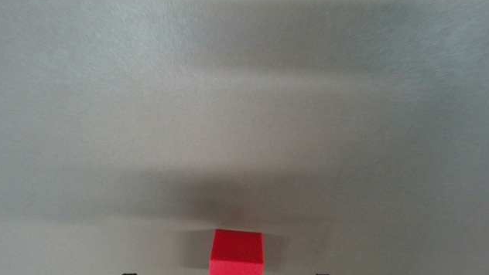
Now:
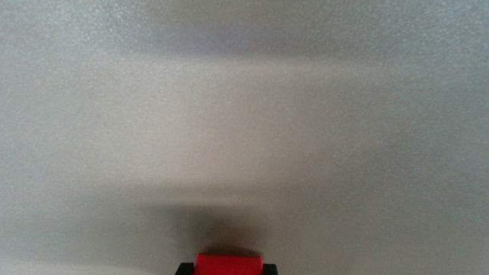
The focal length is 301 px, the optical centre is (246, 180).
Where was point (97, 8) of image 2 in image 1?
[172, 63]
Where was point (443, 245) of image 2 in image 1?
[400, 225]
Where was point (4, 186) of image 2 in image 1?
[91, 176]
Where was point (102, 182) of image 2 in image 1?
[160, 174]
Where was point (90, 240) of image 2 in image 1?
[145, 218]
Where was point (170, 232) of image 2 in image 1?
[204, 212]
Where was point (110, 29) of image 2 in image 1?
[179, 75]
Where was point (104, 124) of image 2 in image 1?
[167, 134]
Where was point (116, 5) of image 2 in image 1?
[185, 61]
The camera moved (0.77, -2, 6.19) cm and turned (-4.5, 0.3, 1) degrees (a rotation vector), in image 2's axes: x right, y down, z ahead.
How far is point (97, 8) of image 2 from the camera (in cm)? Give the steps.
Same point in image 1: (172, 63)
Lens distortion: small
Corrected for the turn = (172, 63) rotated by (4.5, -0.3, -1) degrees = (165, 36)
Parallax in x = 165 - 97 = 68 px
Pixels from centre = 165 - 246 = -81 px
Depth = (focal length * move right - pixels from centre * move ahead) / parallax = (301 * 0.77 - (-81) * 6.19) / 68 = (231.77 - (-501.39)) / 68 = 733.16 / 68 = 10.8 cm
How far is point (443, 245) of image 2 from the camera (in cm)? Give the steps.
Same point in image 1: (400, 225)
Lens distortion: small
Corrected for the turn = (400, 225) rotated by (4.5, -0.3, -1) degrees = (397, 198)
Parallax in y = 198 - 245 = -47 px
Pixels from centre = 198 - 180 = 18 px
Depth = (focal length * move down - pixels from centre * move ahead) / parallax = (301 * (-2) - 18 * 6.19) / (-47) = (-602 - 111.42) / (-47) = -713.42 / (-47) = 15.2 cm
